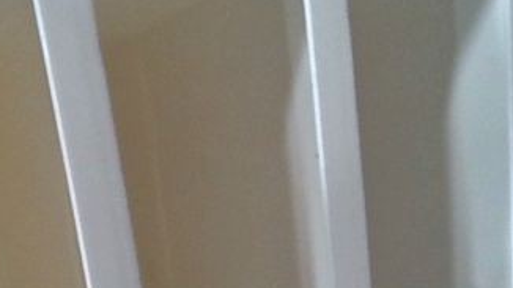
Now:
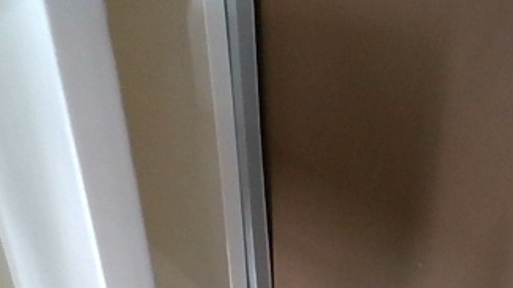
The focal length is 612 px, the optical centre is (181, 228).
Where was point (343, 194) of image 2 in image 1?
out of view
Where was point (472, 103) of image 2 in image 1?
out of view
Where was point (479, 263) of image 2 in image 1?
out of view
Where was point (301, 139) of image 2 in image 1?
out of view
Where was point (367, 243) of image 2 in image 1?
out of view
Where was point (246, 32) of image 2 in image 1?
out of view
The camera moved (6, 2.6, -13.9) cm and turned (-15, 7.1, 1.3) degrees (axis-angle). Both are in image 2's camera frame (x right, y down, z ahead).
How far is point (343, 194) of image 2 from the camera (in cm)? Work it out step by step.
In image 1: out of view, so can't triangulate
Depth by eye ~ 30.1 cm
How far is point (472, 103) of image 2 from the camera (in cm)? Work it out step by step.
In image 1: out of view, so can't triangulate
Depth by eye ~ 21.9 cm
